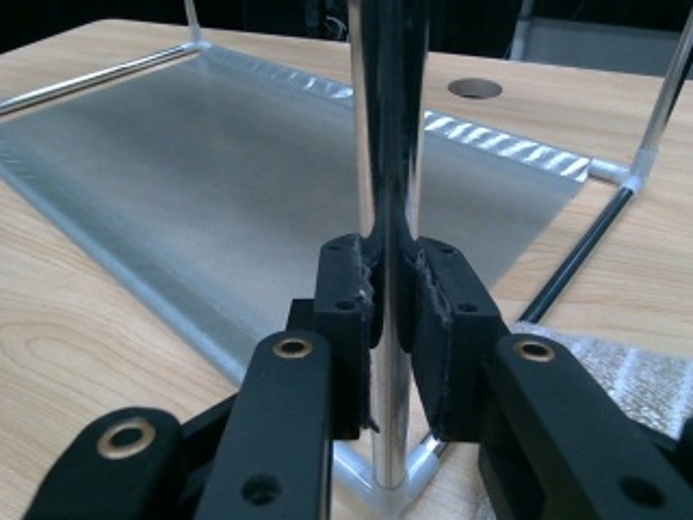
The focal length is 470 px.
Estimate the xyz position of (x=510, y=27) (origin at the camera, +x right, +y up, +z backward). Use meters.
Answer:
(0.528, 0.751, -1.508)

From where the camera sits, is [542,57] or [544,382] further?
[542,57]

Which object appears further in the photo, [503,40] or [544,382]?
[503,40]

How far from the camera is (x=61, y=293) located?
249 millimetres

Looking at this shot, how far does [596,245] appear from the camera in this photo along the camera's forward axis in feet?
0.858

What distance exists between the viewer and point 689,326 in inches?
8.53

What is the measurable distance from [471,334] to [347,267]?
0.026m

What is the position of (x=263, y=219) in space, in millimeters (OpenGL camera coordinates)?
(-51, 25, -291)

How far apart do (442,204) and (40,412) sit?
235mm

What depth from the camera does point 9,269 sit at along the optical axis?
10.40 inches

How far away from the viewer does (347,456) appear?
0.172 m

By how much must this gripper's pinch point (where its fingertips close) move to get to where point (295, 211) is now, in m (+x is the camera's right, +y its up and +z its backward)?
(-0.041, 0.037, -0.184)

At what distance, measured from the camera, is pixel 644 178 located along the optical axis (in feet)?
0.978

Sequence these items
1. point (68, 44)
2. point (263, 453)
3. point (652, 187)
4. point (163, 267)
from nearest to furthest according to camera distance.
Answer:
point (263, 453), point (163, 267), point (652, 187), point (68, 44)

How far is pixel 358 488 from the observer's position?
16.5cm

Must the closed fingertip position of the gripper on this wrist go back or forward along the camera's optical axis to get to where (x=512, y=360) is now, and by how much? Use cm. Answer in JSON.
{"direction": "back", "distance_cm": 4.5}

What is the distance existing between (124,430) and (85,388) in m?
0.172

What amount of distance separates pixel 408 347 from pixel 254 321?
0.145m

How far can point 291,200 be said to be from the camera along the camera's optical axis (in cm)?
30.5

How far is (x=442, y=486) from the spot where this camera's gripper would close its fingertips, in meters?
0.095

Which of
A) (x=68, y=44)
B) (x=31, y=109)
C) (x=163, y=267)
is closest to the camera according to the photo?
(x=163, y=267)

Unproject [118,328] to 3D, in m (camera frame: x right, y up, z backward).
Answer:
(-0.111, -0.033, -0.229)

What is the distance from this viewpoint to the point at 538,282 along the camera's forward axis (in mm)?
241

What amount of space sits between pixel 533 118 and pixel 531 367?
0.368m

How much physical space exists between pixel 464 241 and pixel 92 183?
0.847 ft

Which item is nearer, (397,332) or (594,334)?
(397,332)

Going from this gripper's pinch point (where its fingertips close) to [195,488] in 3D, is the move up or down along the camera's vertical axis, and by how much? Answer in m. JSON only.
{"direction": "down", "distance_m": 0.023}
